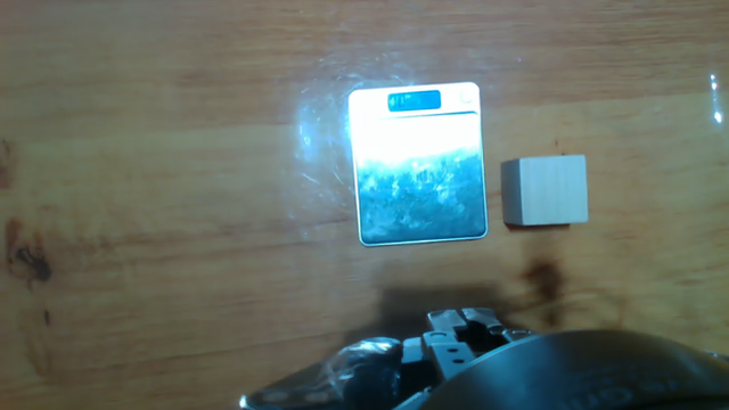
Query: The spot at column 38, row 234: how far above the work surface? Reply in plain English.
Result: It's 0.0 centimetres up.
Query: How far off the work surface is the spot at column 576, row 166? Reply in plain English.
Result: It's 5.0 centimetres up.
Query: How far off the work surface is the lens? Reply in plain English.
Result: It's 43.0 centimetres up.
